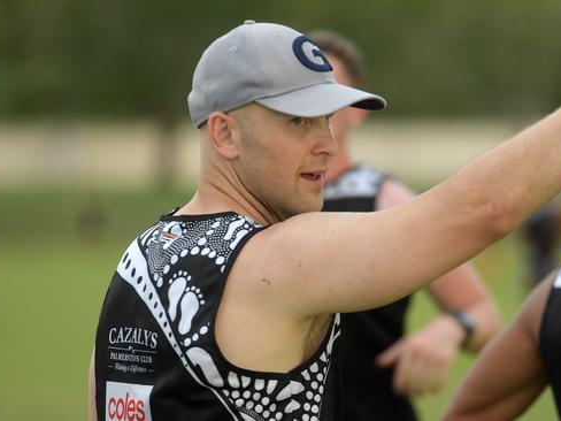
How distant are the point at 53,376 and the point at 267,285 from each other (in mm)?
22810

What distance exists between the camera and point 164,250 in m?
6.28

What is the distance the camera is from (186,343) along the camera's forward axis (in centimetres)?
597

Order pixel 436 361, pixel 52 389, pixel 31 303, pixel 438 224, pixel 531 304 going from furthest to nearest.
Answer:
pixel 31 303
pixel 52 389
pixel 436 361
pixel 531 304
pixel 438 224

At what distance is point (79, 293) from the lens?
4457 centimetres

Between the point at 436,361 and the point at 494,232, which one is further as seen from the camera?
the point at 436,361

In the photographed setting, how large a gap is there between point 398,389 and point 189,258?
3.61 metres

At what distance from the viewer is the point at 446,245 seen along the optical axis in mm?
5598

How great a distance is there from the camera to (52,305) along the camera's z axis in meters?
41.7

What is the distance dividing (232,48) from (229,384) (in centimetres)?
91

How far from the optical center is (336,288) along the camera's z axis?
18.8ft

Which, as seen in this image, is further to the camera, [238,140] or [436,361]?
[436,361]

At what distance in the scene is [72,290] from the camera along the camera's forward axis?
45.7 meters

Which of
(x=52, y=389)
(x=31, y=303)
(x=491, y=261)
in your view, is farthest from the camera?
(x=491, y=261)

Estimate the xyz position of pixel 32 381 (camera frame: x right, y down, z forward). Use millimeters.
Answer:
(-2800, 1930, 27860)

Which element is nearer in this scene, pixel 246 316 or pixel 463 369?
pixel 246 316

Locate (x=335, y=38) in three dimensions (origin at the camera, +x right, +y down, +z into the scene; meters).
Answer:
(0.27, -0.84, 12.10)

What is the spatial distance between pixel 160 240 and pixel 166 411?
48 centimetres

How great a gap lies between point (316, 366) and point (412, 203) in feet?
2.02

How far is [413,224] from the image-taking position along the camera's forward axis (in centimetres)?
561

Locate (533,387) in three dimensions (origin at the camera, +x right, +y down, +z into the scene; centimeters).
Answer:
(80, 55, 772)

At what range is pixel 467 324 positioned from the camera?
10.4 metres

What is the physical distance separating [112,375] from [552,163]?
153 cm
